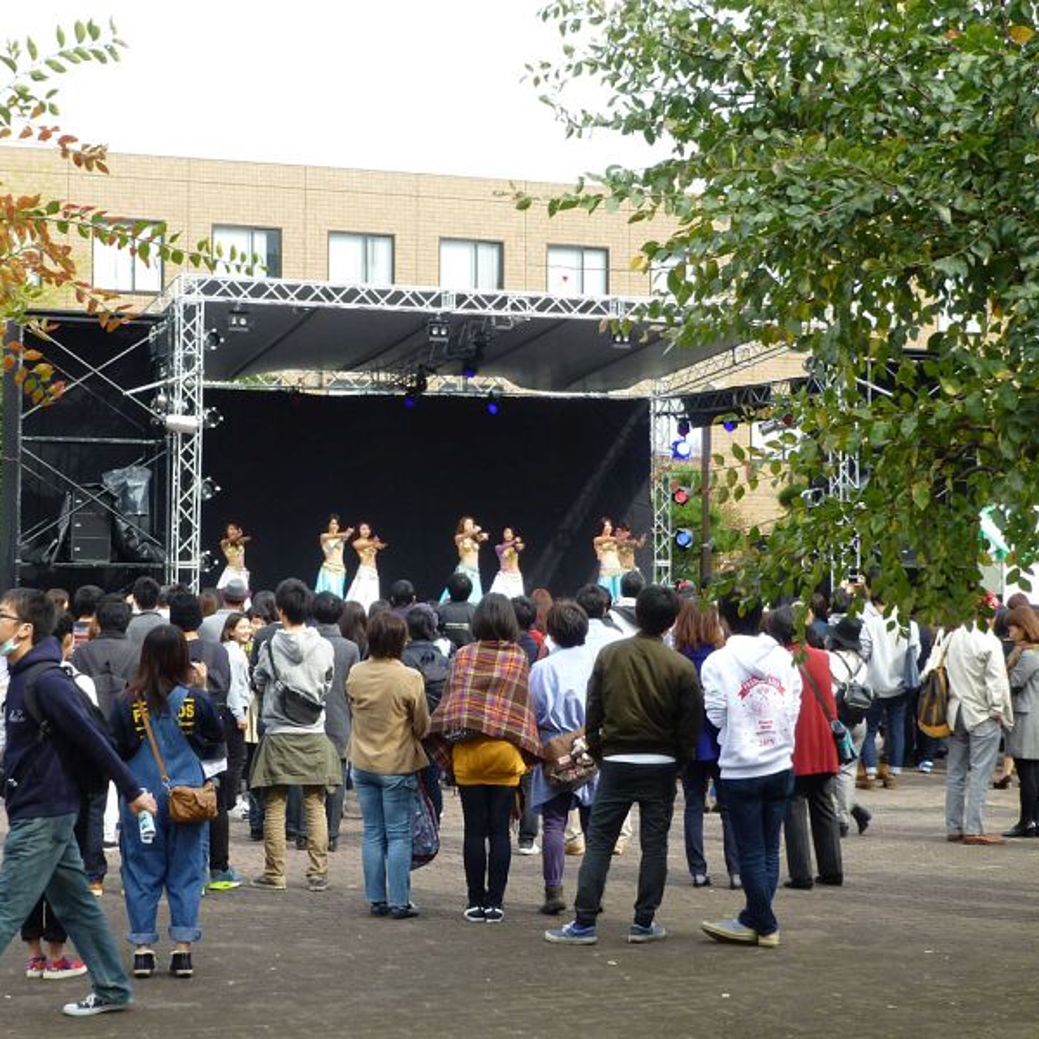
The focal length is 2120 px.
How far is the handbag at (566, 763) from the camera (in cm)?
1090.0
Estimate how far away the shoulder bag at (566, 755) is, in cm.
1090.0
